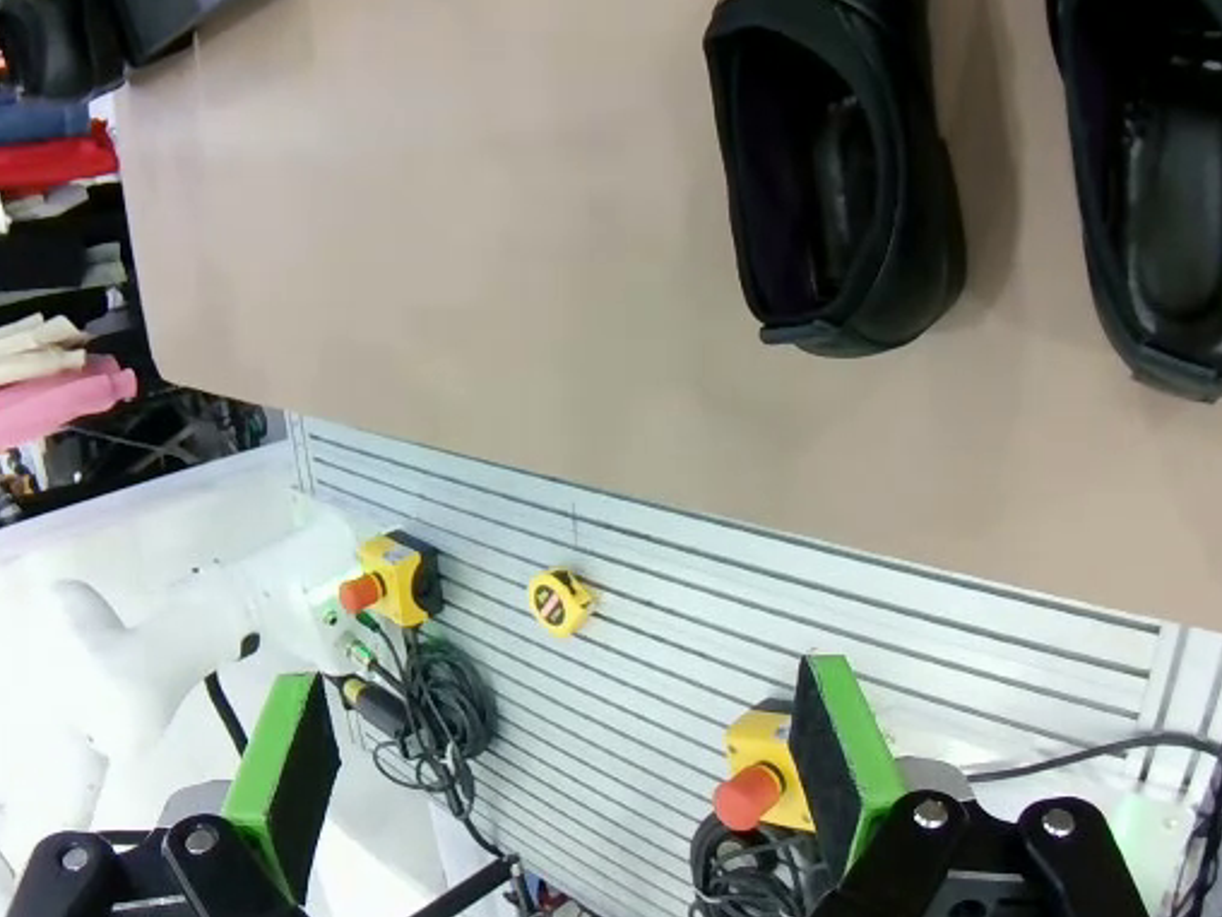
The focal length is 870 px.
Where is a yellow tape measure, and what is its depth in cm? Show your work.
Location: (556, 595)
Edges: (536, 578), (582, 624)
Span in pixels = √((582 - 536)² + (624 - 578)²) = 65 px
True span ≈ 5.9 cm
Depth = focal length × true span / span in pixels = 870 × 5.9 / 65 = 79.0 cm
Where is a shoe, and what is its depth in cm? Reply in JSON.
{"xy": [845, 205], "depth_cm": 31.6}
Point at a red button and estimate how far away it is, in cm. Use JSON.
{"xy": [754, 790], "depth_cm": 54.9}
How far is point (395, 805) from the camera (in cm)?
115.9
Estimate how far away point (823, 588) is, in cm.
57.6
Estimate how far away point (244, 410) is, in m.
3.162
